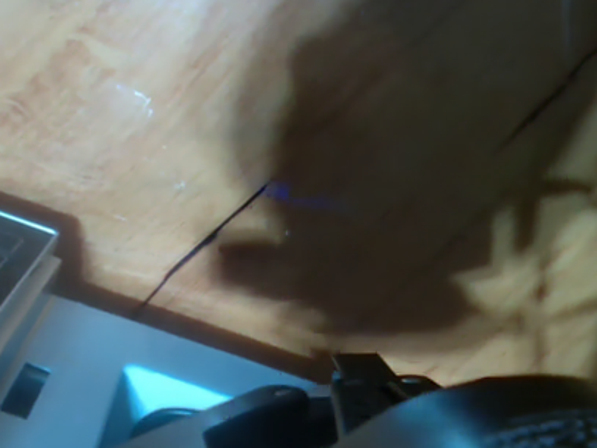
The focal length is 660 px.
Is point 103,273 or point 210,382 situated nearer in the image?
point 210,382

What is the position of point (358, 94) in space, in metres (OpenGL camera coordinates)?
(0.026, 0.055, -0.286)

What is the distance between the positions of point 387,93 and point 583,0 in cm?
8.4

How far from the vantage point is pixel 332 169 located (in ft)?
0.97

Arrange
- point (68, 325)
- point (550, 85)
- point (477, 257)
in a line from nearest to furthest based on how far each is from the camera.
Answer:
1. point (68, 325)
2. point (550, 85)
3. point (477, 257)

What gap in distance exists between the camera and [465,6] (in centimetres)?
27.6

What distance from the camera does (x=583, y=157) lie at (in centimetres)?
30.4

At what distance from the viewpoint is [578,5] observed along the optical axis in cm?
28.0

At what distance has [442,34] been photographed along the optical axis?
28.0cm

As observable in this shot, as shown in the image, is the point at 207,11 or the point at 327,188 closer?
the point at 207,11

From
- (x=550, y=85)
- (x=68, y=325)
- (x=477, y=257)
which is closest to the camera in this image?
(x=68, y=325)

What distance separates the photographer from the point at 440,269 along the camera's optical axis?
31.8 cm

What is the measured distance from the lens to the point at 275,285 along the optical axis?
0.32 meters

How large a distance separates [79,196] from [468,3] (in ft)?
0.60

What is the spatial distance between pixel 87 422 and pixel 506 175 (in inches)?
8.02

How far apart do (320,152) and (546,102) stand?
0.320 ft

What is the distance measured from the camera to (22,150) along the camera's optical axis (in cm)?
28.3

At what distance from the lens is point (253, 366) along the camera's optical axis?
296mm

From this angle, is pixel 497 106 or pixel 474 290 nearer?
pixel 497 106

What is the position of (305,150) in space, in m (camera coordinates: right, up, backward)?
(0.003, 0.032, -0.292)

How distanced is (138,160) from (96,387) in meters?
0.10

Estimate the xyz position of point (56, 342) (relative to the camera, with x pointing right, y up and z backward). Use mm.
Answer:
(-94, -46, -252)

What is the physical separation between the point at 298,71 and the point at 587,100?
0.407 feet
